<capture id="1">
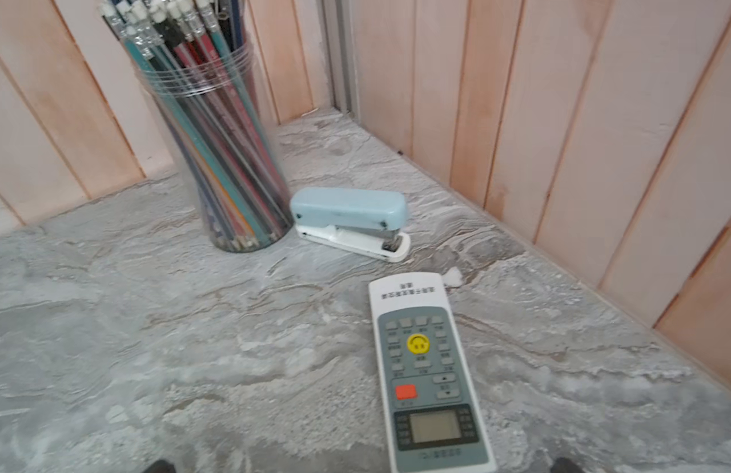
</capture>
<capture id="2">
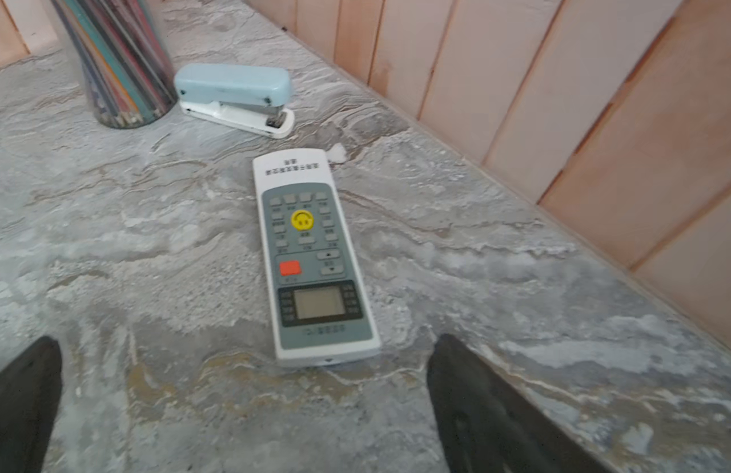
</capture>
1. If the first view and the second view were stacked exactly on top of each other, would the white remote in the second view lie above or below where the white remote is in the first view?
Above
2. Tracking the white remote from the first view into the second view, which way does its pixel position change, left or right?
Left
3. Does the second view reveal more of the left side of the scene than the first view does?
No
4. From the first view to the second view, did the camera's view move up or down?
Down
